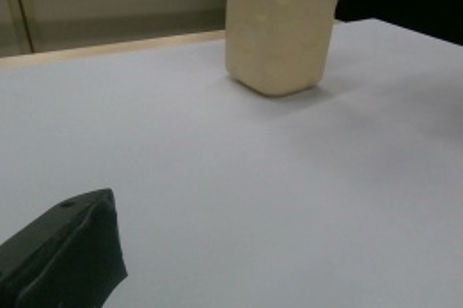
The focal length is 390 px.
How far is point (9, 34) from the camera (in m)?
1.25
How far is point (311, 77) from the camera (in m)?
0.38
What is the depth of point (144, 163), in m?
0.26
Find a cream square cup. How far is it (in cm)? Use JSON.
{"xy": [284, 25], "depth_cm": 32.1}
